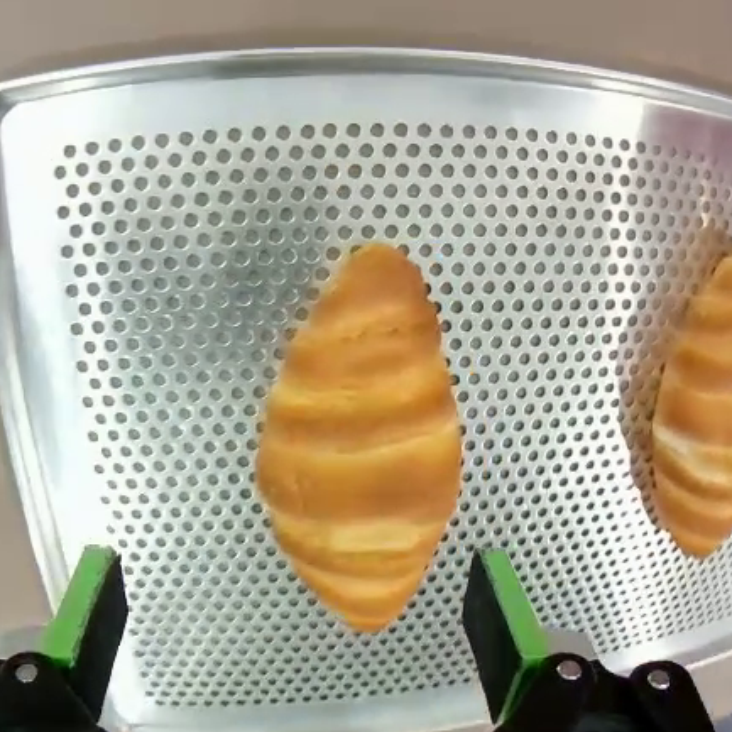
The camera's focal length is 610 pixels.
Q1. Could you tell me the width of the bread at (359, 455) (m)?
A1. 0.064 metres.

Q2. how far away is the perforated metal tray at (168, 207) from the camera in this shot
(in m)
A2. 0.197 metres.

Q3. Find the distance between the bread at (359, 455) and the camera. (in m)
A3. 0.182 metres.

